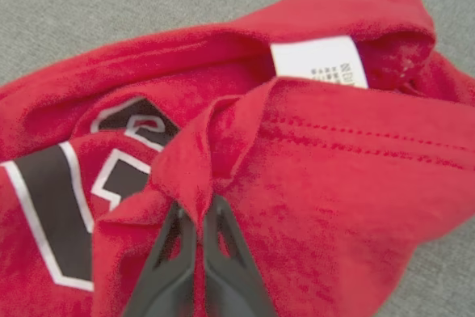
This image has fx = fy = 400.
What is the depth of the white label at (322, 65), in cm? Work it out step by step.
Actual size ~ 2.7 cm
Endpoints: (276, 70), (361, 61)
Size in pixels = sqrt((361 - 276)**2 + (70 - 61)**2) = 85 px
Depth = focal length * actual size / size in pixels = 400 * 2.7 / 85 = 12.7 cm
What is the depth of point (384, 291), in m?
0.121
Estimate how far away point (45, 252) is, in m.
0.113
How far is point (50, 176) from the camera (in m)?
0.111
